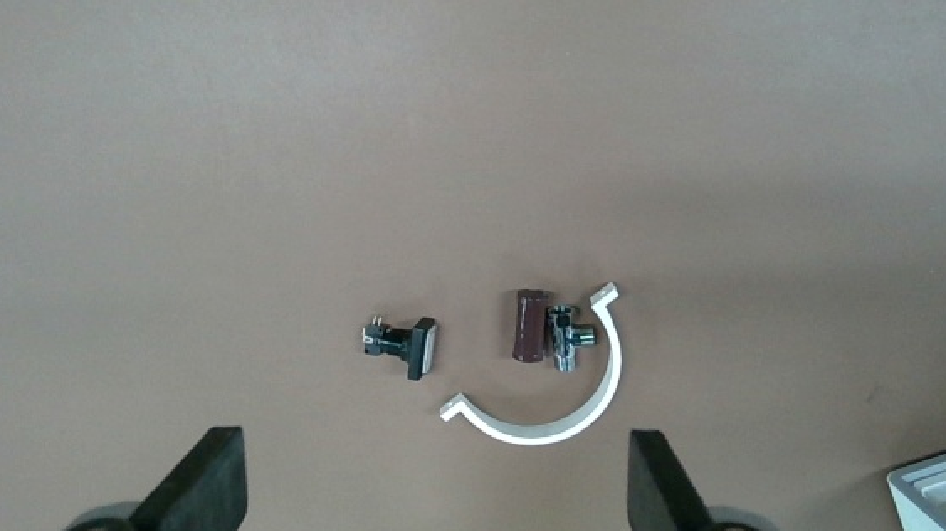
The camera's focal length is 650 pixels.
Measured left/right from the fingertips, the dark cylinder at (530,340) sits 2.2 inches to the right.
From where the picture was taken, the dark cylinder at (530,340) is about 22.7 inches away.
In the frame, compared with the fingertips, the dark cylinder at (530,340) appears higher.
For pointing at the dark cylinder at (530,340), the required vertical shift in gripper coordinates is down.
